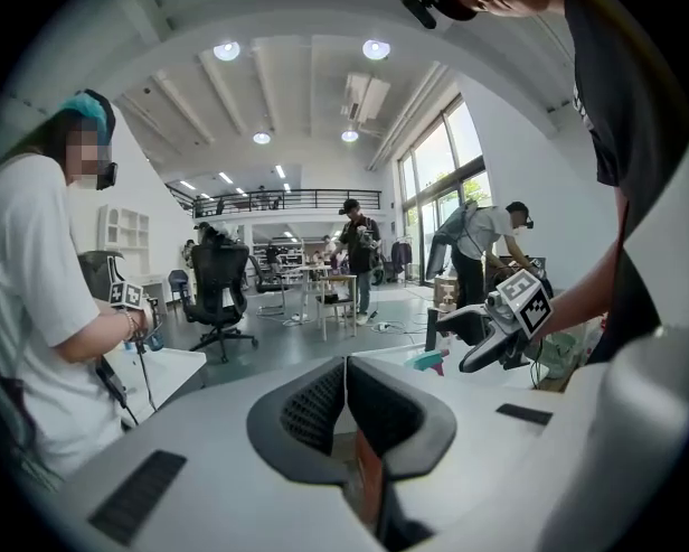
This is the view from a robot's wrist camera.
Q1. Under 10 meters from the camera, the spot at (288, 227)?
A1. yes

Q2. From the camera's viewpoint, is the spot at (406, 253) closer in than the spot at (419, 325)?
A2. no

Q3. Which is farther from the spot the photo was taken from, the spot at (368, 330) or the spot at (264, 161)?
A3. spot at (264, 161)

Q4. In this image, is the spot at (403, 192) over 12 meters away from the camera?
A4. no

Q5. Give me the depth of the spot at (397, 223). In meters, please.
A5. 5.72

